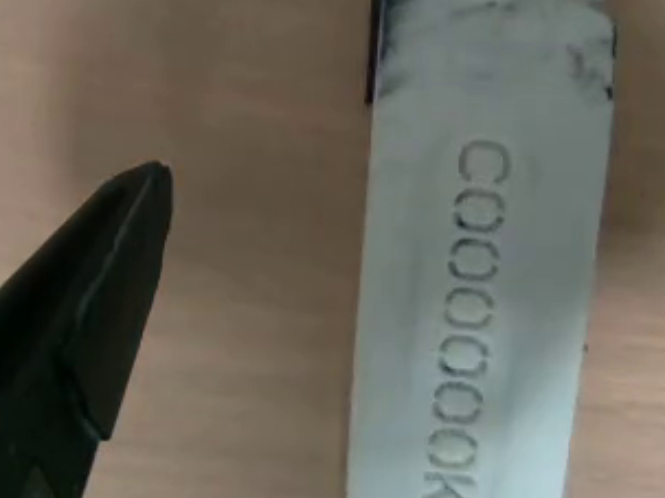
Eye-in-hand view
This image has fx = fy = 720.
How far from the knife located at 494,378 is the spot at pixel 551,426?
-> 1.7 cm.
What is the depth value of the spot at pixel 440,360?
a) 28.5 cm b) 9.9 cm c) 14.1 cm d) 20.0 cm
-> c) 14.1 cm
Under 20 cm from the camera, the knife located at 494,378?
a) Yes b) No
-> a) Yes
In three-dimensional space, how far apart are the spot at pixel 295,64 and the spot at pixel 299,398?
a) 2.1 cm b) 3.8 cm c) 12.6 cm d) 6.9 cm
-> d) 6.9 cm
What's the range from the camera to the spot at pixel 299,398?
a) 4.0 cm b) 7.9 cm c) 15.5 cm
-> c) 15.5 cm
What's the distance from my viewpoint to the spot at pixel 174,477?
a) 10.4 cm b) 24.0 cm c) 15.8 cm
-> c) 15.8 cm
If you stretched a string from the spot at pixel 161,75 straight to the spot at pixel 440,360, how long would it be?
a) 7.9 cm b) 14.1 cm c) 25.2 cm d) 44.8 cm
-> a) 7.9 cm
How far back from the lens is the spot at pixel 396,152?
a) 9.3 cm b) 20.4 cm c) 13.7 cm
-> c) 13.7 cm
